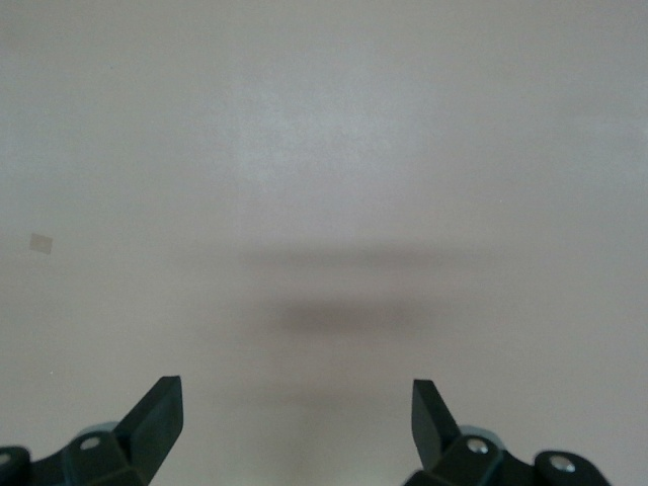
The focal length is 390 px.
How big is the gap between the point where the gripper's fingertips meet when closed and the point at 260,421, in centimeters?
47.7

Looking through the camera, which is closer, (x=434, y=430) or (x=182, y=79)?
(x=434, y=430)

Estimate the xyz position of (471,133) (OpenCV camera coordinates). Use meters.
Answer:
(0.194, -0.149, 0.523)

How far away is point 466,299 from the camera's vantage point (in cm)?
55.7

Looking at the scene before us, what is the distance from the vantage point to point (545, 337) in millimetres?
565

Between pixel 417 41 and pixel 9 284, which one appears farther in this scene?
pixel 9 284

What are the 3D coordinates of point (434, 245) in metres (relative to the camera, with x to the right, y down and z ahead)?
(0.151, 0.001, 0.545)

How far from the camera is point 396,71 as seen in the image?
51.1 centimetres

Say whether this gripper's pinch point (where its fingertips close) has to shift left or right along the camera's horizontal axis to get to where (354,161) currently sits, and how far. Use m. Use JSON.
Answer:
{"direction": "right", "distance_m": 0.049}

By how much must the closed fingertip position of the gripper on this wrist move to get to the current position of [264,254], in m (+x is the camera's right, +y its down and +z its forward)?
(-0.075, -0.046, 0.383)

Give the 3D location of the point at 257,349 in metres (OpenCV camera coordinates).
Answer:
(-0.100, 0.153, 0.568)

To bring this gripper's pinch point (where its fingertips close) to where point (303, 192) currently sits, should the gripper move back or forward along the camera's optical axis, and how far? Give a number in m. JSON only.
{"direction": "forward", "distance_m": 0.371}

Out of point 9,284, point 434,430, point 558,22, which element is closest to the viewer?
point 434,430

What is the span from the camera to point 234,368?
22.52 inches

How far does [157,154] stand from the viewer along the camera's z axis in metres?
0.527

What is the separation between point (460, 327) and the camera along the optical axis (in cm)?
56.3

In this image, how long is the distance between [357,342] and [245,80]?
0.392 meters

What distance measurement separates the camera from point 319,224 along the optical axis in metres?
0.541

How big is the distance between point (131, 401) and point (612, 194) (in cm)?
75.0

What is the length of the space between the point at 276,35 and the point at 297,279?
32.5cm

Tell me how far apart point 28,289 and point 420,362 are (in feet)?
1.883

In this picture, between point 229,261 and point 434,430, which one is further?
point 229,261

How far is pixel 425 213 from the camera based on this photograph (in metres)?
0.539

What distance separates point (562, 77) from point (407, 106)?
207mm

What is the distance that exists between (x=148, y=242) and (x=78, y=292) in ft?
0.420

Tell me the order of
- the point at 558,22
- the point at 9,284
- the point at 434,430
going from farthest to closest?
the point at 9,284 > the point at 558,22 > the point at 434,430

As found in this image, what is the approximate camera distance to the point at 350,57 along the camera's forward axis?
50.9 cm
